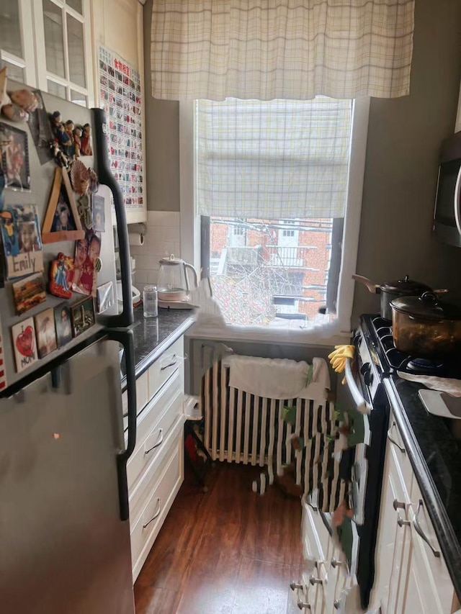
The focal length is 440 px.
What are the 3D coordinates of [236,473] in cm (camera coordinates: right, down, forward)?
(3, 94, 250)

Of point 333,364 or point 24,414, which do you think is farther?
point 333,364

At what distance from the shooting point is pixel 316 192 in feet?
7.31

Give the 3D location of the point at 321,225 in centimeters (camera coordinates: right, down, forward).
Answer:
(48, -43, 235)

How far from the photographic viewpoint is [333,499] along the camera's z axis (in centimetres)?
226

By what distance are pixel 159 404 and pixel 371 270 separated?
1.27 m

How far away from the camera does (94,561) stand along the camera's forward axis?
109 centimetres

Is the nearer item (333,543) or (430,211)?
(333,543)

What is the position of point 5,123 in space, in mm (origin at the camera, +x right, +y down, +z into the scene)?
(-347, -283, 685)

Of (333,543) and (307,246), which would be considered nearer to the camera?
(333,543)

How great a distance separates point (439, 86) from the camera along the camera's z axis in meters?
2.05

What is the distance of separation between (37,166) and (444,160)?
73.0 inches

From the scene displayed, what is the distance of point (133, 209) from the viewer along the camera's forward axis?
224 centimetres

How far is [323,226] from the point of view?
2350mm

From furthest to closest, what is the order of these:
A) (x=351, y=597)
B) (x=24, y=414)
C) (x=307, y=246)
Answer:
(x=307, y=246), (x=351, y=597), (x=24, y=414)

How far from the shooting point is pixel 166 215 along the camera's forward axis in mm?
2410

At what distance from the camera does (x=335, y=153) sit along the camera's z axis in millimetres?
2176

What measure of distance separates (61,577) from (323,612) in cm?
113

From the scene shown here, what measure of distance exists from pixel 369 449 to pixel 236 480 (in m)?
1.10

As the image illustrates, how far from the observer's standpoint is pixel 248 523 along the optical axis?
7.06 ft

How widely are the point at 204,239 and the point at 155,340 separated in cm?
88

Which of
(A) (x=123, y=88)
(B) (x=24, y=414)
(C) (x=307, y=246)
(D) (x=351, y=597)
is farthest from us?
(C) (x=307, y=246)

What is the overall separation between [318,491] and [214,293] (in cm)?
119
